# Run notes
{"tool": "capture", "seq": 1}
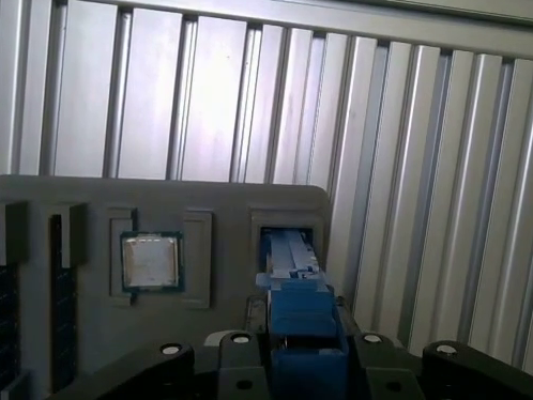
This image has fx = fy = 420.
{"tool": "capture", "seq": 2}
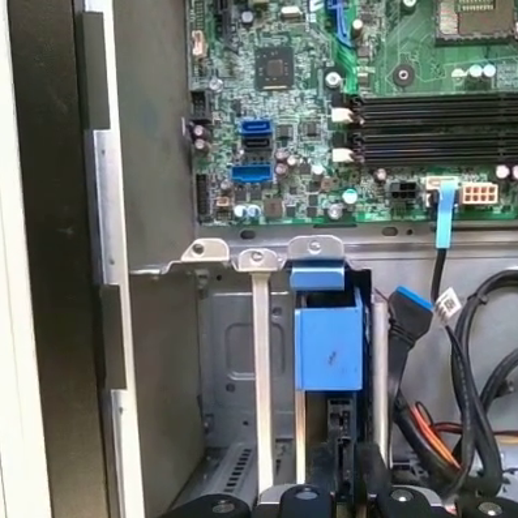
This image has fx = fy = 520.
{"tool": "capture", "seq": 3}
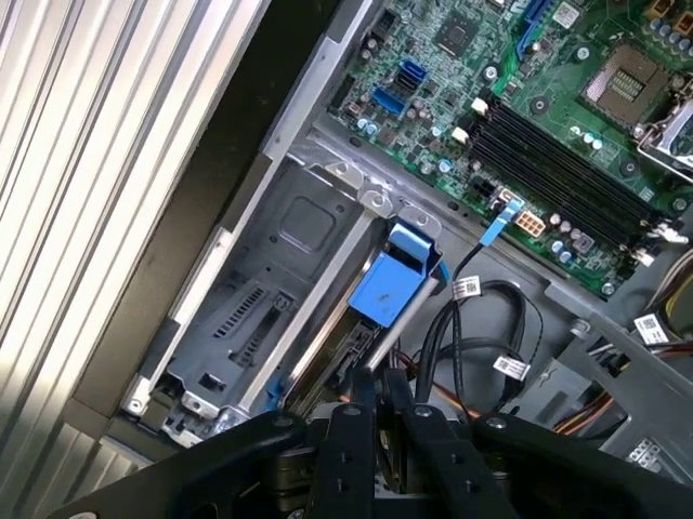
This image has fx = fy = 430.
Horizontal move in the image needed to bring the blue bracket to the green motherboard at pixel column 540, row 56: right.
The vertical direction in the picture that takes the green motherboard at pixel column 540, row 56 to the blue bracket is down.
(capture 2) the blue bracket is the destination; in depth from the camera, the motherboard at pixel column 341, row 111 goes closer
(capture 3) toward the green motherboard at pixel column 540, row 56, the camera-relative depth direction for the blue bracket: farther
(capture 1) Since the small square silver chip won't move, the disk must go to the left in the image to meet it.
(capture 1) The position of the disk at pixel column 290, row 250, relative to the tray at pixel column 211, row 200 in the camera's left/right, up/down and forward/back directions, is 44 millimeters right, 22 millimeters down and 59 millimeters back.
